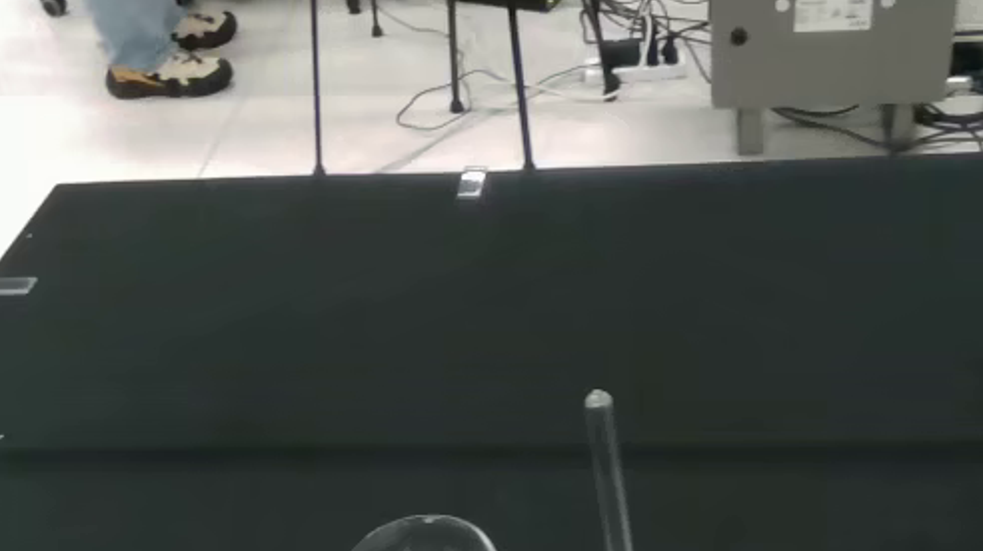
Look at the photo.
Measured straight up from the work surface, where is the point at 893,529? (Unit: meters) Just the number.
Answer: 0.000
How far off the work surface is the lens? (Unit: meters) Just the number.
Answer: 0.477
